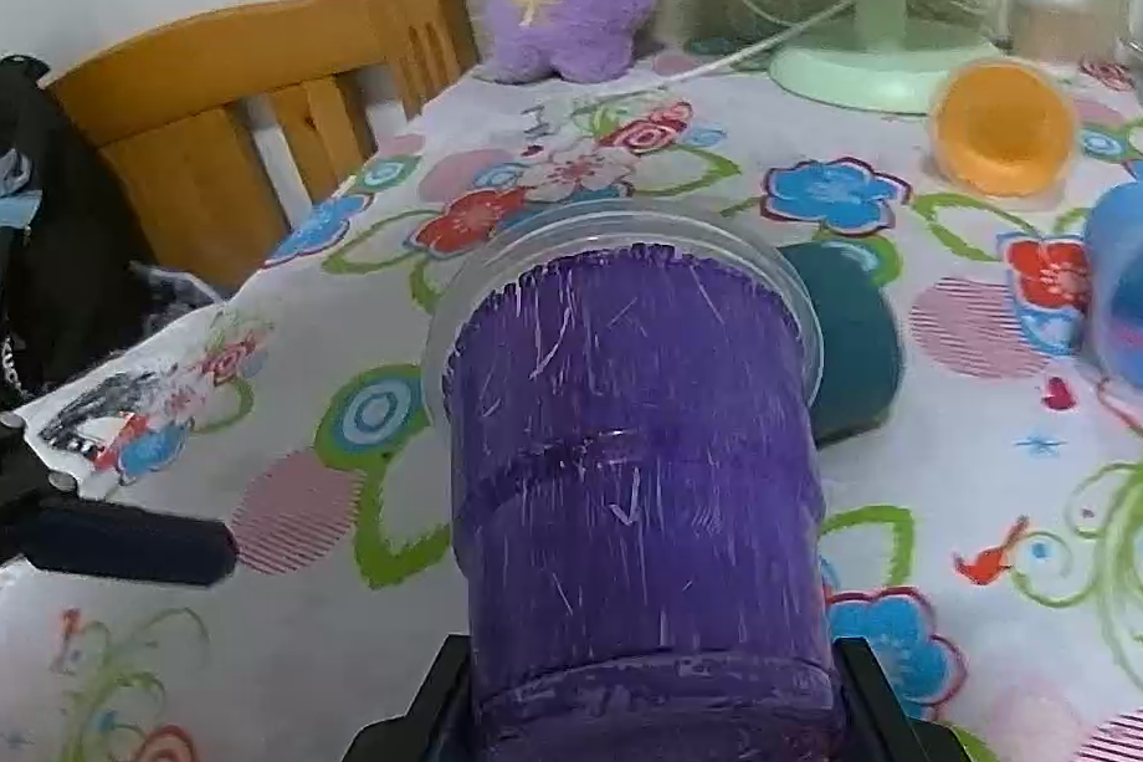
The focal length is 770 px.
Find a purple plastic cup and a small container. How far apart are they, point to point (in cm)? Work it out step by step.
Purple plastic cup: at (639, 507), depth ≈ 9.7 cm
Small container: at (1049, 10), depth ≈ 42.4 cm
Offset across the image ≈ 43.1 cm
Depth offset = 42.4 - 9.7 = 32.7 cm
Distance = sqrt(offset across the image^2 + depth offset^2) = sqrt(43.1^2 + 32.7^2) = 54.1 cm
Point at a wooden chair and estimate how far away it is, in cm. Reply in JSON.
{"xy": [254, 97], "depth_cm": 69.0}
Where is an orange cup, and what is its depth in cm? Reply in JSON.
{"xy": [1005, 128], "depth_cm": 33.7}
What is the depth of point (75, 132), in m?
0.674
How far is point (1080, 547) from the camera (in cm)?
20.7
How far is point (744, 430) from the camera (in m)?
0.107
